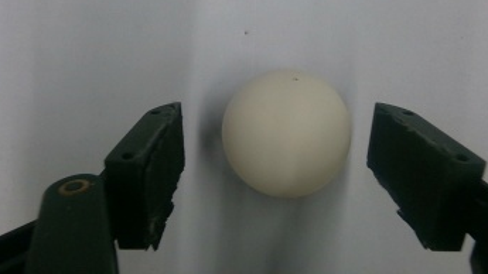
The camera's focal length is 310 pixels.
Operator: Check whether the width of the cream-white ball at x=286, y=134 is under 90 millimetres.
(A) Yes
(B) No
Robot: (A) Yes
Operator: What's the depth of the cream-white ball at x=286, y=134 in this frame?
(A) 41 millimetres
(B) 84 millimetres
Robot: (B) 84 millimetres
